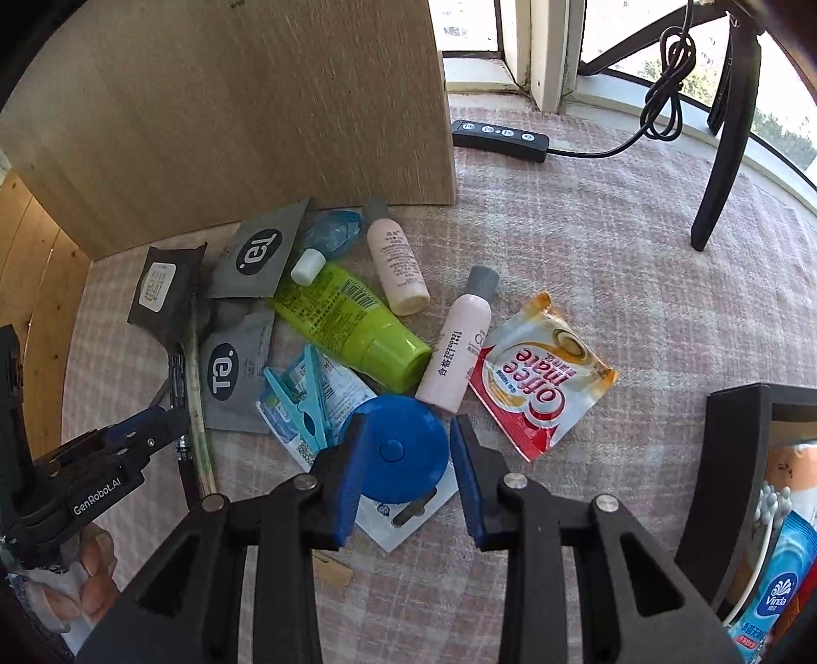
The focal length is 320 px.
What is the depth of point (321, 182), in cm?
16.6
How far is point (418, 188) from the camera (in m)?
0.162
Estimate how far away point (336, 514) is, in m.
0.067
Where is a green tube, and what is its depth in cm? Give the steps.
Position in the image: (336, 312)
Endpoints: (330, 354), (376, 296)
Span in pixels = sqrt((376 - 330)**2 + (354 - 296)**2) = 74 px
Physical span ~ 3.5 cm
Depth = focal length * physical span / span in pixels = 320 * 3.5 / 74 = 15.1 cm
